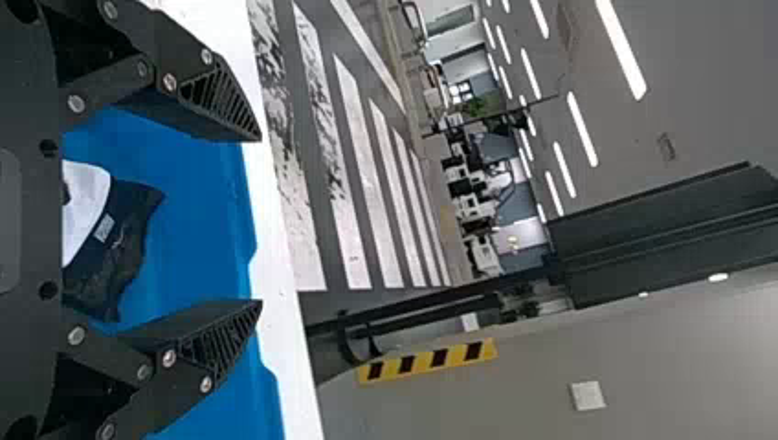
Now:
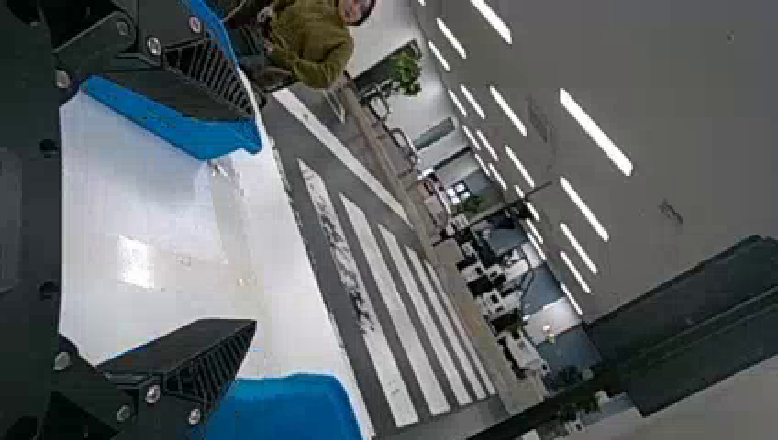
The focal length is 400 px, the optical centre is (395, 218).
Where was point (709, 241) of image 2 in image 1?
hidden
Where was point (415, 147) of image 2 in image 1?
[427, 31]
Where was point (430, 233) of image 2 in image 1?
[422, 124]
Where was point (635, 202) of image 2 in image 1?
[635, 131]
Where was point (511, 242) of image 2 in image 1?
[500, 153]
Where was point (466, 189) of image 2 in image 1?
[470, 90]
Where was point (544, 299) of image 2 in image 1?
[517, 215]
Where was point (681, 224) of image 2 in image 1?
[672, 160]
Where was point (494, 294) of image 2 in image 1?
[471, 198]
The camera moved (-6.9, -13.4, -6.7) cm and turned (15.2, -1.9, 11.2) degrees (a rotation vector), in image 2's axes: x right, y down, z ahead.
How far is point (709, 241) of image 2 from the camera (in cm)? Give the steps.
Match in image 1: hidden, so can't triangulate
Depth by eye ≈ 354.8 cm
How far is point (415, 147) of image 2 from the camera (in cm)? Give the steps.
Match in image 1: (427, 31)
Lens distortion: small
With the camera's turn undone = (427, 31) rotated by (-15.2, 1.9, -11.2) degrees = (413, 144)
Shift in y = 144 − 147 = -3 px, too small to triangulate
Depth by eye ≈ 772.3 cm
